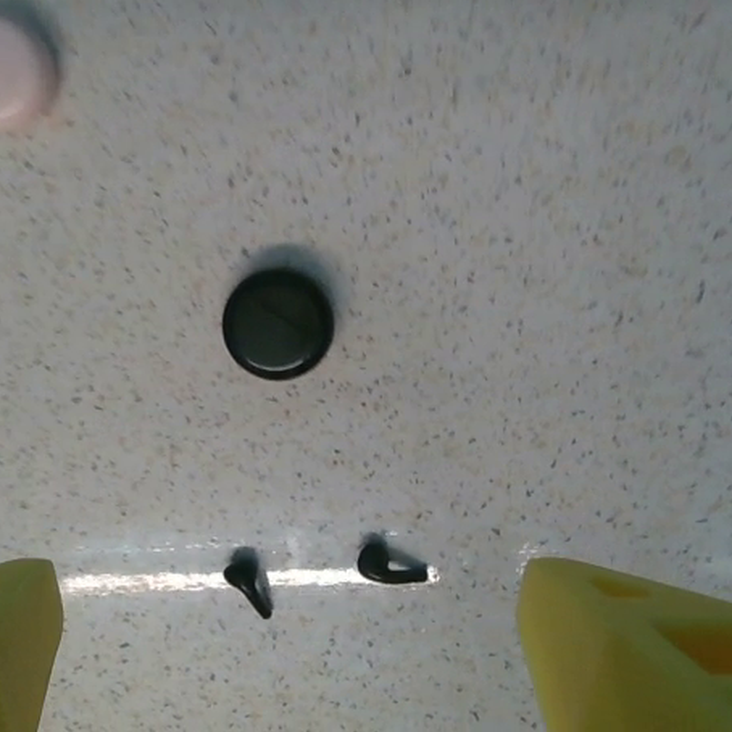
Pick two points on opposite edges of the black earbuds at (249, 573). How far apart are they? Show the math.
Physical span ~ 2.8 cm
Endpoints: (230, 554), (271, 595)
Span in pixels = sqrt((271 - 230)**2 + (595 - 554)**2) = 58 px
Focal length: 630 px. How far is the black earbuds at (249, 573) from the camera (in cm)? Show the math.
Distance from the camera = focal length * physical span / span in pixels = 630 * 2.8 / 58 = 30.4 cm
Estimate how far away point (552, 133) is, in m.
0.26
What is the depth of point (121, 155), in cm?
28.7
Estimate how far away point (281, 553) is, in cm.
30.3
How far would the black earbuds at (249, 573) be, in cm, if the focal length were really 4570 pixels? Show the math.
Distance from the camera = focal length * physical span / span in pixels = 4570 * 2.8 / 58 = 220.6 cm
